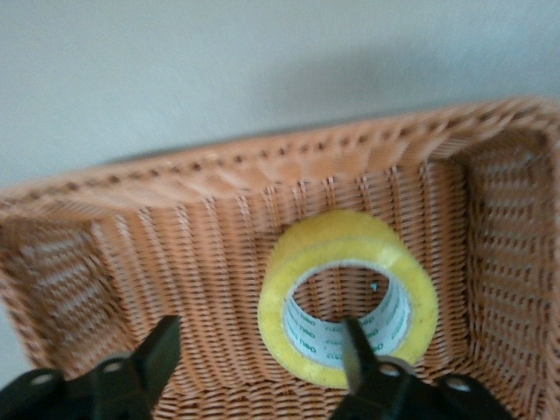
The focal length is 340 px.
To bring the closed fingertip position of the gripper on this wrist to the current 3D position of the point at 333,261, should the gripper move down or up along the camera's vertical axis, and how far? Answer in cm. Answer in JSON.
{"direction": "up", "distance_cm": 3.4}

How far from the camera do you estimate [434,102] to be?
23.0 centimetres

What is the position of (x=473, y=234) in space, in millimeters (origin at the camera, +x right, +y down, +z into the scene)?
(141, 15, 248)

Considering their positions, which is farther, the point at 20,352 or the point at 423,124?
the point at 20,352

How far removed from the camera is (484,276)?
24.8 cm

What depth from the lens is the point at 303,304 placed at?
27.7cm

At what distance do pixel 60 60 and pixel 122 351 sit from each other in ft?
0.732

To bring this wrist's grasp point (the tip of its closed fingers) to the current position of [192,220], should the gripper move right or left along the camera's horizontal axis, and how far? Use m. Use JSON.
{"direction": "left", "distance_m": 0.058}

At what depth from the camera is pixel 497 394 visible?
0.859ft

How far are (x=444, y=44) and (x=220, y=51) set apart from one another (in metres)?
0.147

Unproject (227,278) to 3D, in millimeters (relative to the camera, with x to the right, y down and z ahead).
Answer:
(-44, 52, 271)

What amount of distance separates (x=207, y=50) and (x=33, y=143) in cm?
14.4

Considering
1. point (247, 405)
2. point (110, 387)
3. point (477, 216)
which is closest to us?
point (110, 387)

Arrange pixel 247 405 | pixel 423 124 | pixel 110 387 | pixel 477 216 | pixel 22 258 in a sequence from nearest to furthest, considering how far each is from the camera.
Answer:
pixel 110 387 < pixel 423 124 < pixel 22 258 < pixel 477 216 < pixel 247 405

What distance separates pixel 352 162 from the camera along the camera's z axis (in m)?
0.224

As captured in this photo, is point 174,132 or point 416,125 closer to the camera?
point 416,125

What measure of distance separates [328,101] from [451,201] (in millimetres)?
116

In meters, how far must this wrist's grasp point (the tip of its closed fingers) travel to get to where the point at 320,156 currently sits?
0.102

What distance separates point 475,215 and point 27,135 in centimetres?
32.8

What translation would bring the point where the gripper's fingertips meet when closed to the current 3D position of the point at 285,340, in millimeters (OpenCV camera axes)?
(12, 22, 61)

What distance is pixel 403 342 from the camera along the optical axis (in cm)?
22.1

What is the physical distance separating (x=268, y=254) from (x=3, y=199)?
0.555 feet

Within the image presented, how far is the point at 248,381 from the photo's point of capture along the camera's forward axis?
0.992 feet

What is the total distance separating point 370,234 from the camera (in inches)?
8.19

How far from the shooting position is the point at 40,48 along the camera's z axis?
0.743 ft

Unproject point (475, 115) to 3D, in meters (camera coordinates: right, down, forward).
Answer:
(0.101, -0.051, 0.176)

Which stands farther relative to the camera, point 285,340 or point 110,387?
point 285,340
